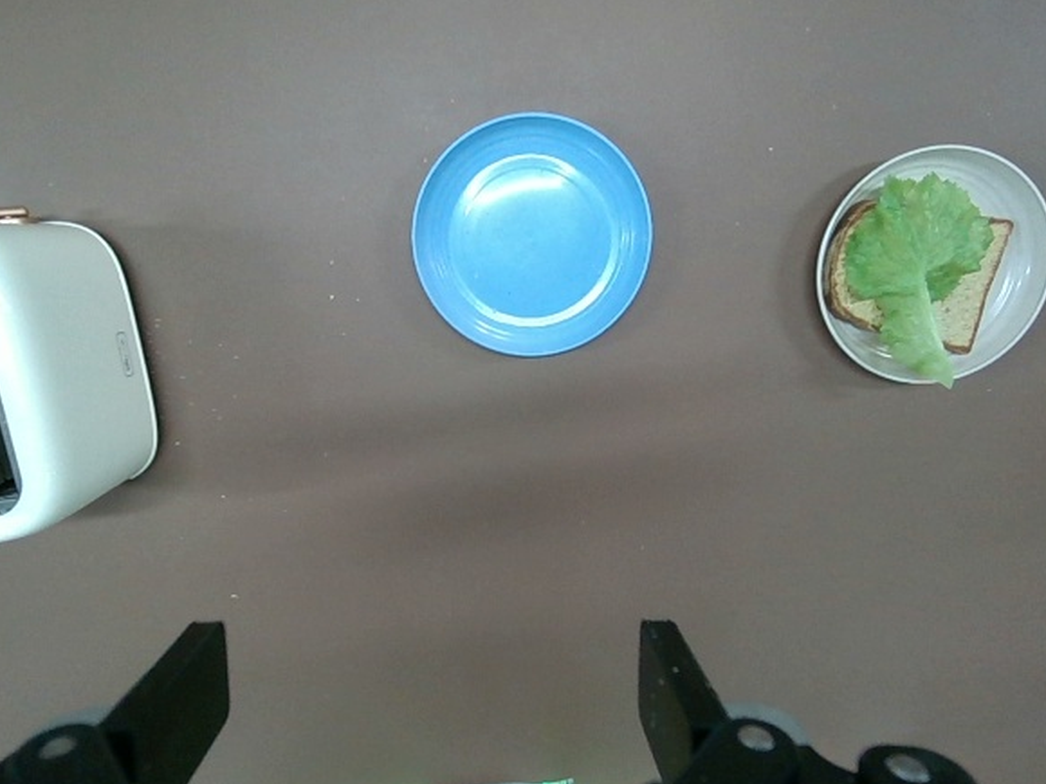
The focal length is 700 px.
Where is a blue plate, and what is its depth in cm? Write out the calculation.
Pixel: (532, 211)
Edge pixels: (446, 320), (617, 149)
Span in pixels = √((617 - 446)² + (320 - 149)²) = 242 px
Physical span ≈ 19.9 cm
Depth = focal length × physical span / span in pixels = 700 × 19.9 / 242 = 57.6 cm
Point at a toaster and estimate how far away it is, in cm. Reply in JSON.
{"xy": [15, 309], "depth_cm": 46.3}
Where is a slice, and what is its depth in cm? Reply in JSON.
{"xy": [962, 310], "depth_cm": 58.9}
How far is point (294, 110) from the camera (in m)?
0.583
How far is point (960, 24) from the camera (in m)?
0.564
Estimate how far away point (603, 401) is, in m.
0.627
